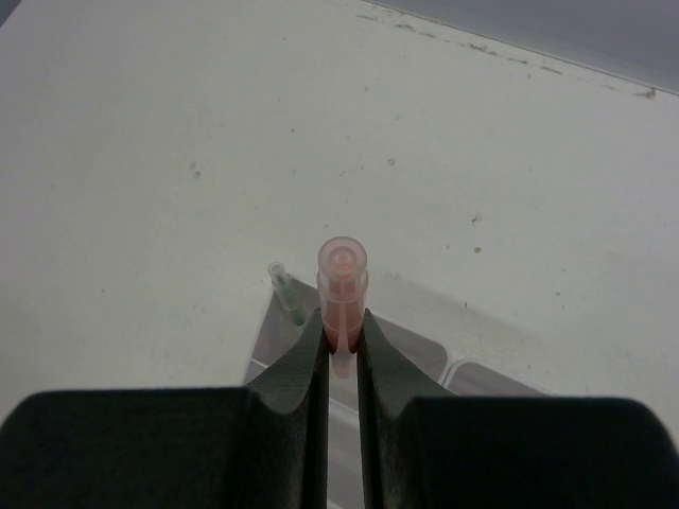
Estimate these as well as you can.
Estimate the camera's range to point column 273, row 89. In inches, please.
16
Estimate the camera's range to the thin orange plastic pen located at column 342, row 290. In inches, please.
4
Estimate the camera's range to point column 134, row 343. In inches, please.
14
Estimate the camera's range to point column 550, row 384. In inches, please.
12
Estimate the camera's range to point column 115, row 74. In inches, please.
17
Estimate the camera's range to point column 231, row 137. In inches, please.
16
